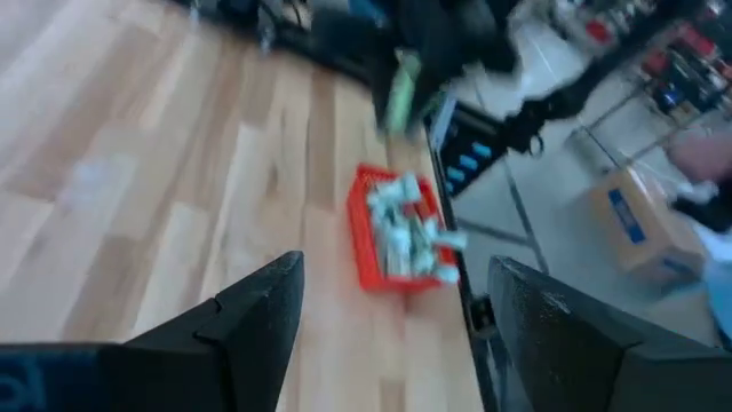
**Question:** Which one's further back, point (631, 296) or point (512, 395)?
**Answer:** Farther: point (631, 296)

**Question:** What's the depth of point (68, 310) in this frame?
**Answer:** 27.9 centimetres from the camera.

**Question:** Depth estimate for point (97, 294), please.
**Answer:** That's 29.4 centimetres.

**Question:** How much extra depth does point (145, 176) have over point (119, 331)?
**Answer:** Around 8.3 centimetres deeper.

